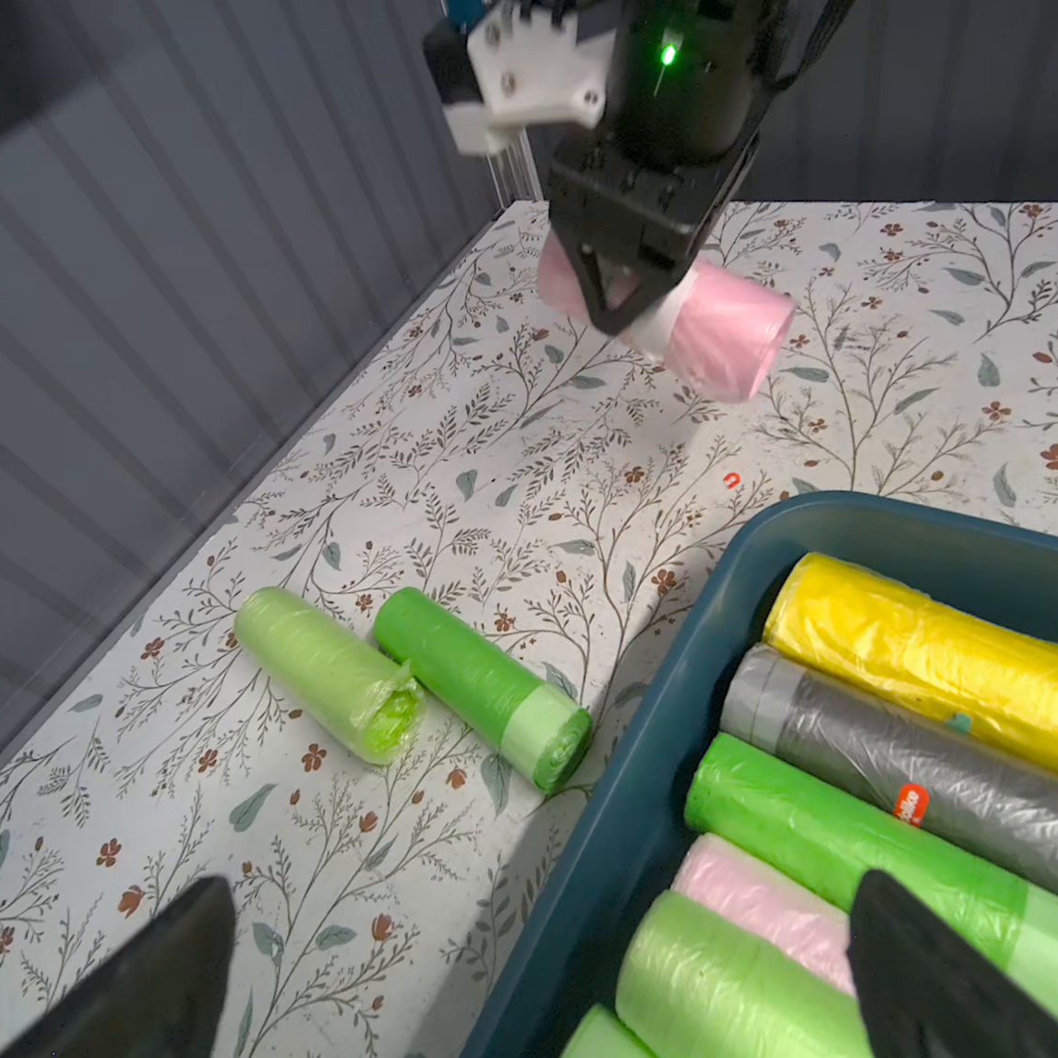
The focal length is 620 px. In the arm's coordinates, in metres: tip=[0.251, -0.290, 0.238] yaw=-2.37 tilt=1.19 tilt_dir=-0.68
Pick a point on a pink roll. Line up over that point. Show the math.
Pink roll: pixel (725, 879)
Where the gripper would land: (662, 1008)
Gap right in the picture ≈ 0.025 m
Gap up in the picture ≈ 0.041 m
Picture right, in the arm's axes = (cos(yaw), sin(yaw)) = (cos(-2.37), sin(-2.37)) = (-0.717, -0.697)
Picture up, in the arm's axes = (-sin(yaw), cos(yaw)) = (0.697, -0.717)
Move = gap right × picture right + gap up × picture up = 0.025 × (-0.717, -0.697) + 0.041 × (0.697, -0.717) = (0.011, -0.047) m
Goal = tip + move = (0.251, -0.290) + (0.011, -0.047) = (0.262, -0.337) m
Length of the move = √(0.011² + (-0.047)²) = 0.048 m
Lined up already (within 0.02 m)? 0.048 ≥ 0.02, so no
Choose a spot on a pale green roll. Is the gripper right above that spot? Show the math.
Pale green roll: pixel (349, 686)
Where the gripper would land: (662, 1008)
Gap right in the picture ≈ -0.161 m
Gap up in the picture ≈ 0.148 m
Picture right, in the arm's axes = (cos(yaw), sin(yaw)) = (cos(-2.37), sin(-2.37)) = (-0.717, -0.697)
Picture up, in the arm's axes = (-sin(yaw), cos(yaw)) = (0.697, -0.717)
Move = gap right × picture right + gap up × picture up = -0.161 × (-0.717, -0.697) + 0.148 × (0.697, -0.717) = (0.219, 0.006) m
Goal = tip + move = (0.251, -0.290) + (0.219, 0.006) = (0.470, -0.284) m
Length of the move = √(0.219² + 0.006²) = 0.219 m
Lined up (within 0.02 m)? 0.219 ≥ 0.02, so no
